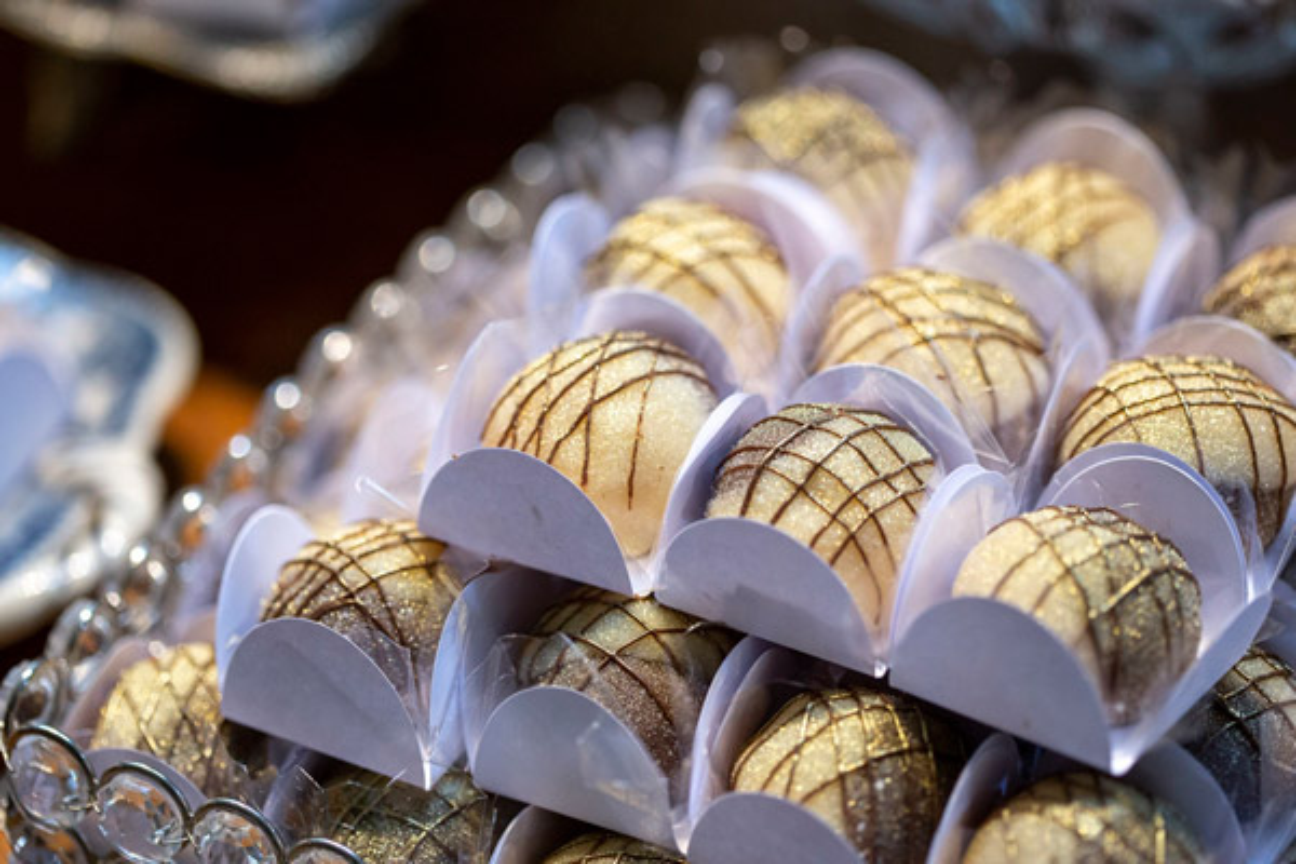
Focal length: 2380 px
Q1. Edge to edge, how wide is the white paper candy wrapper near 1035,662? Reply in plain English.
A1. The span of the white paper candy wrapper near 1035,662 from edge to edge is 44 millimeters.

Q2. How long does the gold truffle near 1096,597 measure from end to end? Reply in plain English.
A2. The overall length of the gold truffle near 1096,597 works out to 29 millimeters.

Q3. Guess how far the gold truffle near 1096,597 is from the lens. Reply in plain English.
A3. The distance from the camera to the gold truffle near 1096,597 is 294 millimeters.

